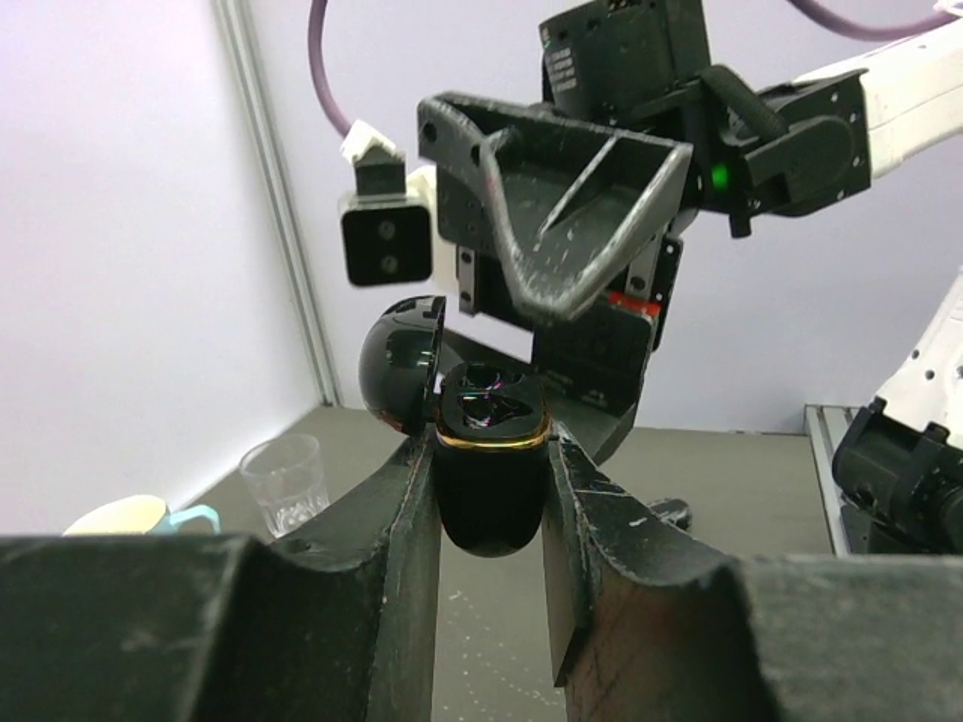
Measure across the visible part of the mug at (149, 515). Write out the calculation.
True size ≈ 11.2 cm
Opposite edges: (85, 515), (217, 515)
Size in pixels = 217 - 85 = 132 px
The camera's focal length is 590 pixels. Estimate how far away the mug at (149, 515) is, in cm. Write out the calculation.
Distance from the camera = focal length · true size / size in pixels = 590 · 11.2 / 132 = 50.1 cm
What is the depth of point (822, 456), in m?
0.638
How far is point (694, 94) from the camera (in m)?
0.269
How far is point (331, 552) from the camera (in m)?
0.071
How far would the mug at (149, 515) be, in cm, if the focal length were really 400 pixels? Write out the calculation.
Distance from the camera = focal length · true size / size in pixels = 400 · 11.2 / 132 = 33.9 cm
